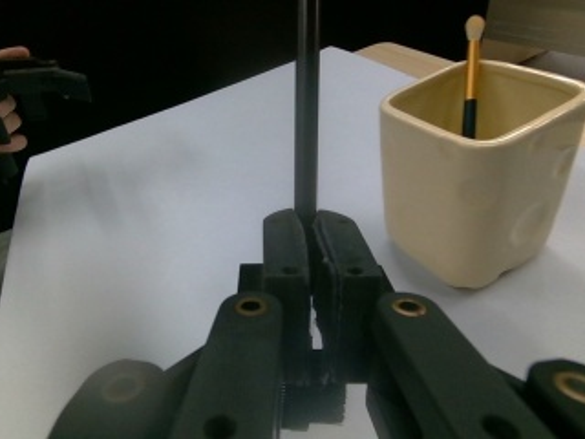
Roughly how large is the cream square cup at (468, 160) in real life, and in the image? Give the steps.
True span ~ 13.1 cm
Endpoints: (435, 274), (498, 62)
Apparent span = sqrt((498 - 435)**2 + (274 - 62)**2) = 221 px
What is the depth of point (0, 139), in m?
0.298
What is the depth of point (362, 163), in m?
0.376
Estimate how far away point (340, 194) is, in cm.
34.9
